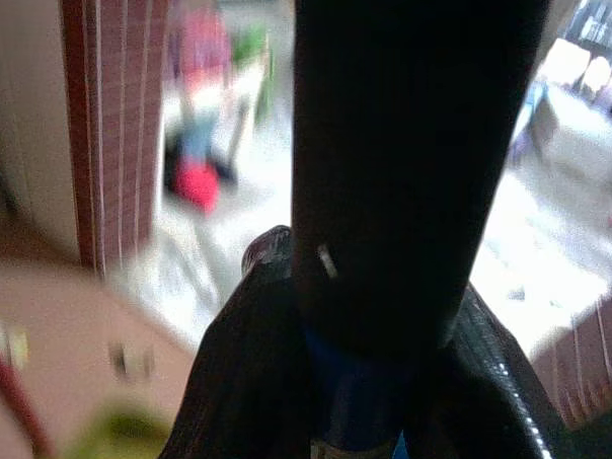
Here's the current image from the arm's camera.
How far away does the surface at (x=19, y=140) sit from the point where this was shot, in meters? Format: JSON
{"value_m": 0.888}
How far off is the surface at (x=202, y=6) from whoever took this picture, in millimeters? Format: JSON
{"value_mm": 960}
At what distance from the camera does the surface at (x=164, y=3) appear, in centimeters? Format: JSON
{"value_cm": 71.1}
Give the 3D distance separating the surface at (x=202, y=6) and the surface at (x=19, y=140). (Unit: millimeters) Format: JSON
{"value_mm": 510}
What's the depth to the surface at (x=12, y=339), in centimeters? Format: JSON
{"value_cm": 80.1}
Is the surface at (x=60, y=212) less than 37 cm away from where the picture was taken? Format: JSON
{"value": false}
